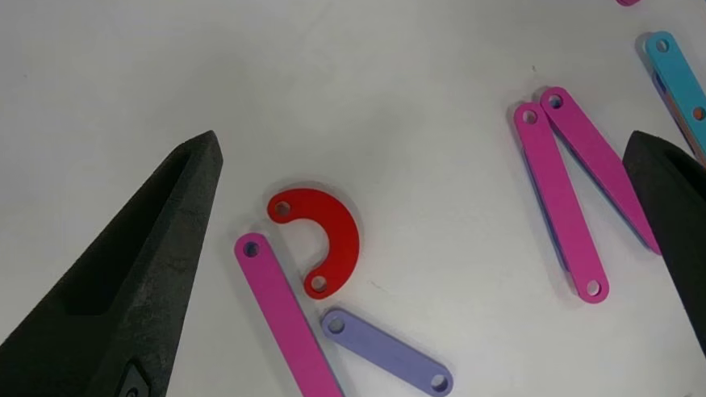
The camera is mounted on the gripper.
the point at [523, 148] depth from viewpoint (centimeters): 32.1
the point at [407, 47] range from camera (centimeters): 32.9
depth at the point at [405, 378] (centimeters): 31.5
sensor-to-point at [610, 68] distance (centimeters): 32.9
